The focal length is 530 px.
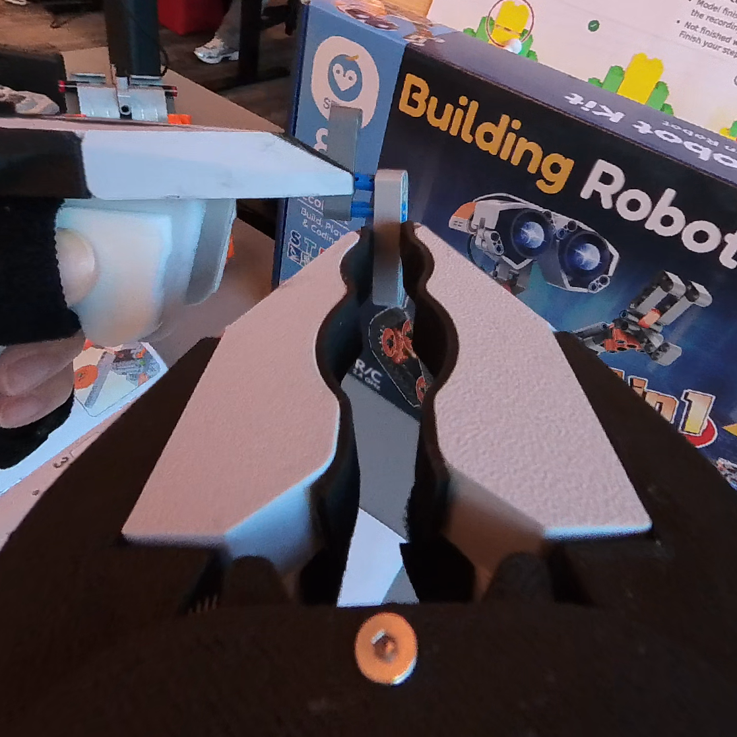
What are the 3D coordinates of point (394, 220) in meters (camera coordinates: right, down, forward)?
(0.008, -0.043, 0.144)

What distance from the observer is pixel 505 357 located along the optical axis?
9.0 cm

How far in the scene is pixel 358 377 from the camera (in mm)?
379

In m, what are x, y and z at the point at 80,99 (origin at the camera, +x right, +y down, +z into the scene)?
(-0.198, -0.187, 0.350)

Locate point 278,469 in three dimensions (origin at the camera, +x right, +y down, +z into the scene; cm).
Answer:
(-1.2, 1.3, 7.6)

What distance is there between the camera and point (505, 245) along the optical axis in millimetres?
248

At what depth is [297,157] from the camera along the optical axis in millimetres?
133

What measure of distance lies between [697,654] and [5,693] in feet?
0.221

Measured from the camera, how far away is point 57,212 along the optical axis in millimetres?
130

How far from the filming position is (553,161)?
21.2cm

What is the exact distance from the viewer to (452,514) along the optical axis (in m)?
0.075

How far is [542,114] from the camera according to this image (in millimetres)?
203

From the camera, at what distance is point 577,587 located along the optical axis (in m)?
0.063

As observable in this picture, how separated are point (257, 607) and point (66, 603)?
22mm
